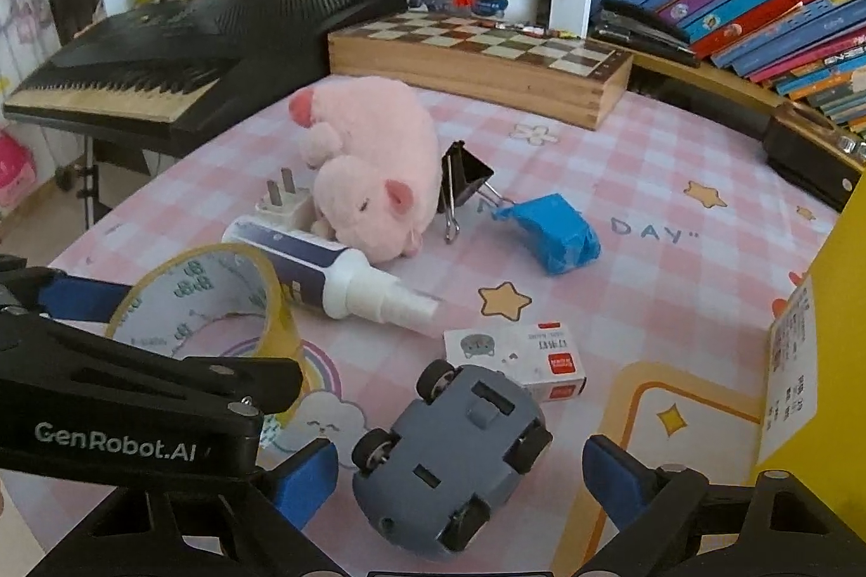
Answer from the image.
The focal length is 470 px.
(1) If a grayscale depth render shows close things white and distant things black, which would be blacker, the spray bottle seen at 335,273 or the upturned toy car?
A: the upturned toy car B: the spray bottle
Solution: B
(2) Using a heat-style depth colormap where near is light and far is dark, would the spray bottle seen at 335,273 or the upturned toy car be the darker patch? Select the spray bottle seen at 335,273 or the upturned toy car.
A: the upturned toy car B: the spray bottle
Solution: B
